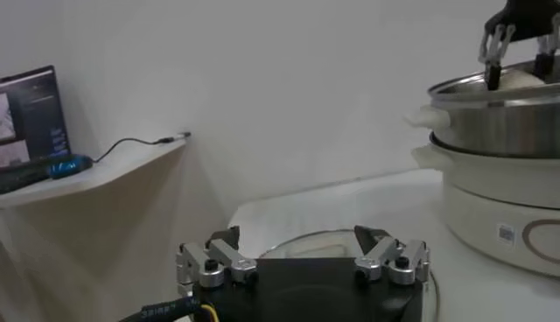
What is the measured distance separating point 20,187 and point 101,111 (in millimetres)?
327

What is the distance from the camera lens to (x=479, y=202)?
0.36m

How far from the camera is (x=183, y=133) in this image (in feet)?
2.59

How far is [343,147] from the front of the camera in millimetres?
751

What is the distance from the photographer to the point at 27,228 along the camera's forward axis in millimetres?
940

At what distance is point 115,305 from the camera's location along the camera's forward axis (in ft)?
3.22

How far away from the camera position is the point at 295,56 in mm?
706

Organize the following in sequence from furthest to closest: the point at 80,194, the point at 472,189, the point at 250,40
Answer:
1. the point at 80,194
2. the point at 250,40
3. the point at 472,189

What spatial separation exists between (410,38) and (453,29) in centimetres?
9.3

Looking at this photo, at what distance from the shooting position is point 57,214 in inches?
35.89

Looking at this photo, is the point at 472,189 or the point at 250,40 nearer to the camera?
the point at 472,189

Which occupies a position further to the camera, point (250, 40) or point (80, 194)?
point (80, 194)

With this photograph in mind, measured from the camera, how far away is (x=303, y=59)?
0.71 meters

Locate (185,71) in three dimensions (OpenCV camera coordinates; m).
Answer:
(-0.248, -0.245, 0.749)

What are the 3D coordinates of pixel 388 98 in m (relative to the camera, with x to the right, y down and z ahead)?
(0.265, -0.165, 0.706)

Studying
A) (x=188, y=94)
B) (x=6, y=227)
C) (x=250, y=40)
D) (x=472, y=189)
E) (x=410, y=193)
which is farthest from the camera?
(x=6, y=227)

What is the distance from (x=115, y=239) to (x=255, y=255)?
620mm

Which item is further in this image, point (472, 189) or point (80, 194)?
point (80, 194)

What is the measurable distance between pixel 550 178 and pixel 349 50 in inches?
19.87

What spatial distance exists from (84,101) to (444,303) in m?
0.94

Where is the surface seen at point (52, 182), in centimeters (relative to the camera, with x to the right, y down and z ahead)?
(-40.9, 3.0, 51.4)

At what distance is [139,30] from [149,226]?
0.55 meters

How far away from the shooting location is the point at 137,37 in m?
0.74
